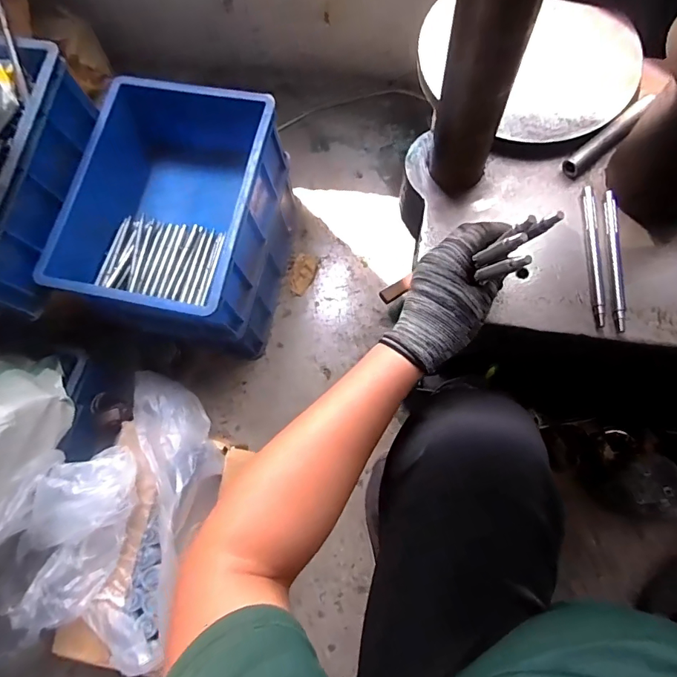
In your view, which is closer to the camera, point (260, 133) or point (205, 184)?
point (260, 133)

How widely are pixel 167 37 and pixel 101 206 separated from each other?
53.0 centimetres

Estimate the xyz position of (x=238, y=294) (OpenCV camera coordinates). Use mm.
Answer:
(-170, -75, 782)

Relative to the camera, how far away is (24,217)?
68.0cm

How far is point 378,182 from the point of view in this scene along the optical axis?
41.73 inches

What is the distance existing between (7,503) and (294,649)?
0.596 metres

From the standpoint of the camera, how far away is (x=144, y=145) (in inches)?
35.07

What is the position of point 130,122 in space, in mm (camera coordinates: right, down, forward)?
(-373, -388, 840)

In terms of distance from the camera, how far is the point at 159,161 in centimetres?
92.2

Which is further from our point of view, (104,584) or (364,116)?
(364,116)

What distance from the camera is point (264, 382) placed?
3.002 feet

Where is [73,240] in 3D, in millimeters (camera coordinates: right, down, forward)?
(-432, -160, 762)

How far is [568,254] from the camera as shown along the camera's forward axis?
1.594 feet

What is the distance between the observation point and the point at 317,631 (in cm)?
78.1

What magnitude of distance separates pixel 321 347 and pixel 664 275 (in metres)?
0.617

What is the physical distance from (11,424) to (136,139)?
0.538m

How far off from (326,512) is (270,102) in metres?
0.669

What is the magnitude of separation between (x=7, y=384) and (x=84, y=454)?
18.1cm

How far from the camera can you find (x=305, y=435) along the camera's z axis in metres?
0.382

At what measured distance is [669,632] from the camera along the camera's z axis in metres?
0.360

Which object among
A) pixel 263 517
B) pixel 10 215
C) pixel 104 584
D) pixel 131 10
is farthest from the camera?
pixel 131 10

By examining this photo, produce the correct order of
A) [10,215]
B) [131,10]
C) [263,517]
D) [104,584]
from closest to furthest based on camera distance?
1. [263,517]
2. [10,215]
3. [104,584]
4. [131,10]
